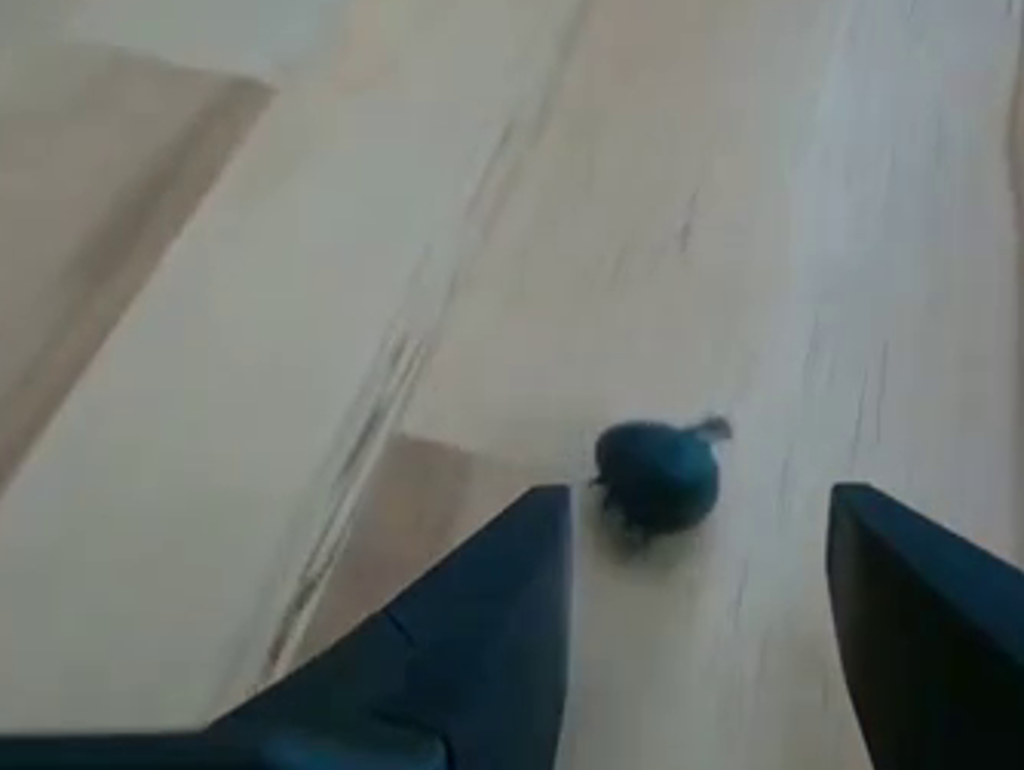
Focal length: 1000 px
Operator: What width must the gripper clear to close on the tiny dark berry at (657, 477)?
Robot: Somewhere near 0.6 inches.
